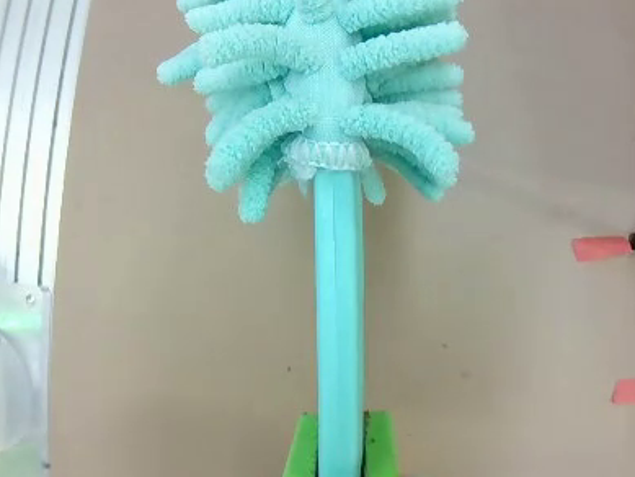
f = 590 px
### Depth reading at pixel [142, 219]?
about 389 mm

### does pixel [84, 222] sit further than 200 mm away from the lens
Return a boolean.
true

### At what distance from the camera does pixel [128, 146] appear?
about 389 mm

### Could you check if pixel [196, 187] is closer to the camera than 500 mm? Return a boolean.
true

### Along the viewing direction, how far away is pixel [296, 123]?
about 110 mm

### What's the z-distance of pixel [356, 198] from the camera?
about 114 mm

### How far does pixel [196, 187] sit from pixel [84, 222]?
about 88 mm

